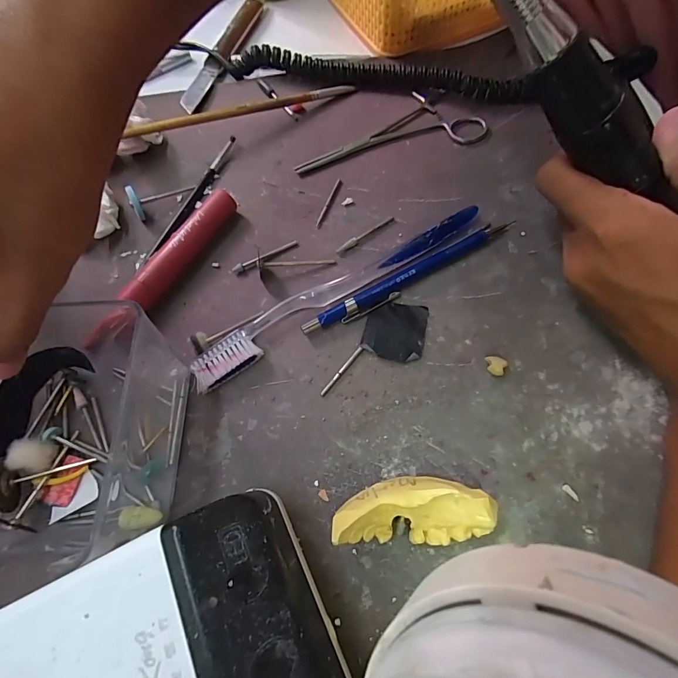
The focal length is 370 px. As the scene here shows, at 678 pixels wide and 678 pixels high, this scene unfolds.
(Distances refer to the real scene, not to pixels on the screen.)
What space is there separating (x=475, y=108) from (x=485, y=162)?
2.00 inches

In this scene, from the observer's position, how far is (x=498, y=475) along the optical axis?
17.3cm

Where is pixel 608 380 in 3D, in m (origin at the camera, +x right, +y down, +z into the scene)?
(0.138, 0.021, 0.188)

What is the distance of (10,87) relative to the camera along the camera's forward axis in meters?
0.096

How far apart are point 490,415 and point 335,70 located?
0.271 m

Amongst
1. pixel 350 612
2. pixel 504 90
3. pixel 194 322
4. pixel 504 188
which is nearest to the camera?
pixel 350 612

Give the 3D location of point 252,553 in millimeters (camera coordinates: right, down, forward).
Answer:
(-28, 69, 119)

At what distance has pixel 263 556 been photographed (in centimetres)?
12.0

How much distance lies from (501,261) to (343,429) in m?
0.136

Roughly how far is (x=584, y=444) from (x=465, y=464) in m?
0.058

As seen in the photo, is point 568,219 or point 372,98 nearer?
point 568,219

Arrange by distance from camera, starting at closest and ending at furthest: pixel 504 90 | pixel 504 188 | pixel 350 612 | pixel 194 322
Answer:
1. pixel 350 612
2. pixel 194 322
3. pixel 504 188
4. pixel 504 90

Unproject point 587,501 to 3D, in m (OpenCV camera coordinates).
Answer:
(0.113, 0.074, 0.167)

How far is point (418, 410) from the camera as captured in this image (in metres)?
0.187

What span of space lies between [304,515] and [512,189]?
233 mm

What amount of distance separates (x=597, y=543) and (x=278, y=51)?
1.203ft

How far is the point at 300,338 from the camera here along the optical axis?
0.680ft

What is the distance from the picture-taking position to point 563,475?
0.172 meters

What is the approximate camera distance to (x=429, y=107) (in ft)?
0.886

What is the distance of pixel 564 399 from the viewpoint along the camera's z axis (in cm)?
18.5

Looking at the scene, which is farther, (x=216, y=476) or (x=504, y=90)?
(x=504, y=90)

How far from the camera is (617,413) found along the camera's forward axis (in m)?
0.181

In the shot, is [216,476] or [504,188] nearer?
[216,476]
